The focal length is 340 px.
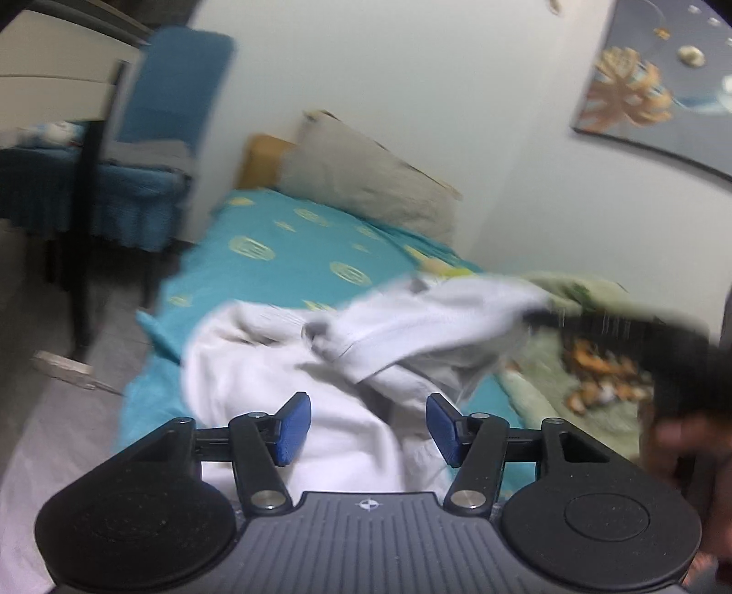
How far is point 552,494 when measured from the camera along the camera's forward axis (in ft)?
0.185

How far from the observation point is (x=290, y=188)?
3.452 feet

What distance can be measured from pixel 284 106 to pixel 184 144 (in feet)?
1.291

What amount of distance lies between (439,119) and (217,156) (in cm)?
90.5

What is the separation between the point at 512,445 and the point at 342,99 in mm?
1338

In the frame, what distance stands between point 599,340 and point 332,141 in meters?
1.106

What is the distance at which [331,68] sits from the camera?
102.3 centimetres

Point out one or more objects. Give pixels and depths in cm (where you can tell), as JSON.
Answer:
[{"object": "white garment", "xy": [284, 366]}, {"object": "teal bedsheet", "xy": [284, 238], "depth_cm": 68.9}]

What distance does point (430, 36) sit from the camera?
1.019 metres

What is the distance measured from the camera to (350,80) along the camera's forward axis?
106.5cm

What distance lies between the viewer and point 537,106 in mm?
1264

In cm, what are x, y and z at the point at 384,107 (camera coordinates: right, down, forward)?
(5.6, -82.6, 115.0)

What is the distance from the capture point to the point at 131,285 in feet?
3.104

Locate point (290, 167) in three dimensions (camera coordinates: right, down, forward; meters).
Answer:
(-0.265, -0.506, 1.037)

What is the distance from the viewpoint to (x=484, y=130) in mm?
1291

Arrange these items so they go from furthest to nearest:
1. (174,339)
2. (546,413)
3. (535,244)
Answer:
(535,244), (546,413), (174,339)

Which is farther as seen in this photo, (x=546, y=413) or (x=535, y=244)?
(x=535, y=244)

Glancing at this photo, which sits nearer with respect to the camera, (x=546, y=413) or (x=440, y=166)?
(x=546, y=413)
